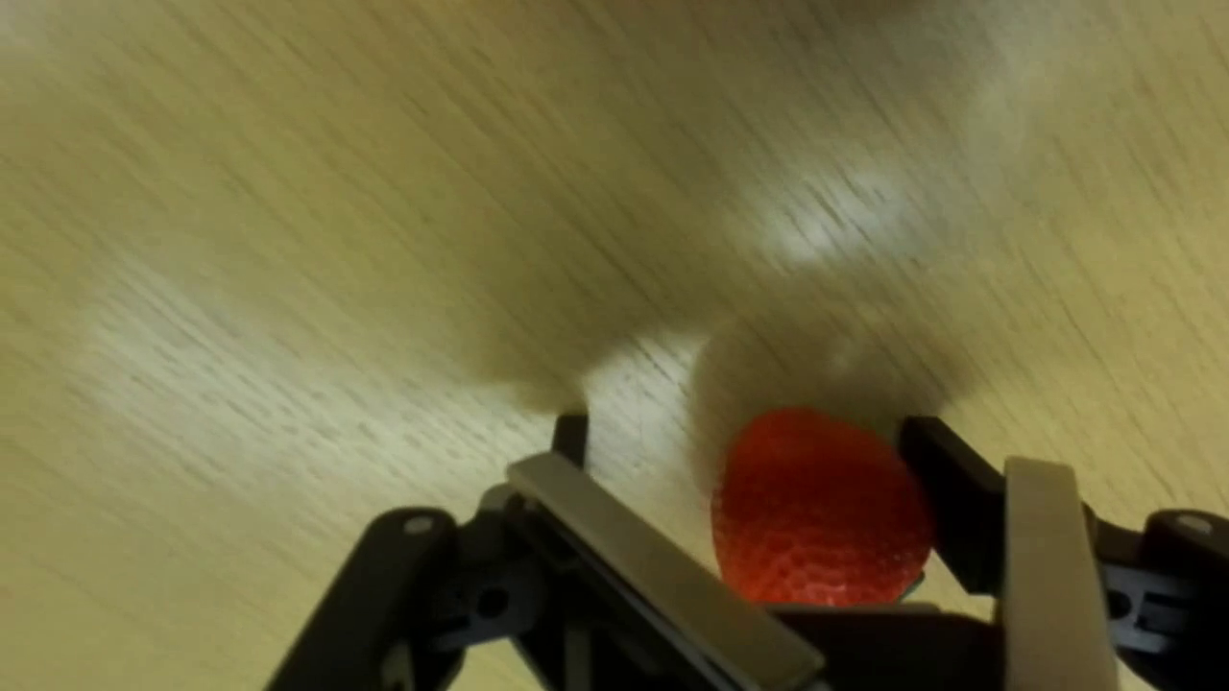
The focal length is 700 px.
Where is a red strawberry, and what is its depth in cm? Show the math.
Position in the image: (821, 516)
Edges: (712, 502), (928, 511)
Apparent size = sqrt((928 - 712)^2 + (511 - 502)^2) = 216 px
Physical size: about 4.3 cm
Depth = focal length * physical size / apparent size = 700 * 4.3 / 216 = 13.9 cm
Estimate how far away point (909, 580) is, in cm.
13.7
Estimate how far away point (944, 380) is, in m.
0.16
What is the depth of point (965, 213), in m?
0.14
